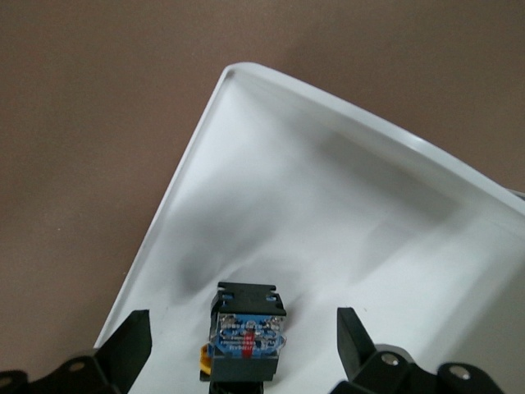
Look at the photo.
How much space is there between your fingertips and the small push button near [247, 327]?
About 11 mm.
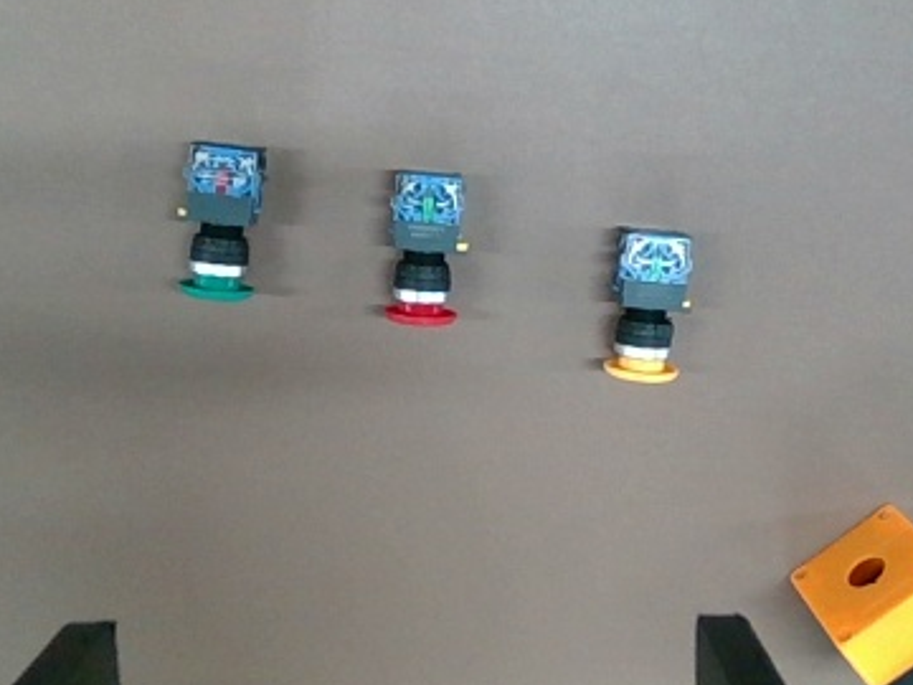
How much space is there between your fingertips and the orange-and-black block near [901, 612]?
About 408 mm.
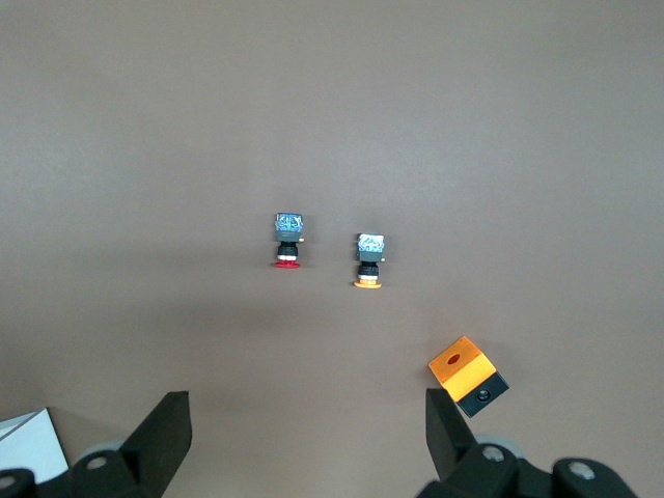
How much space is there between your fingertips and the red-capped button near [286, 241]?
About 411 mm.
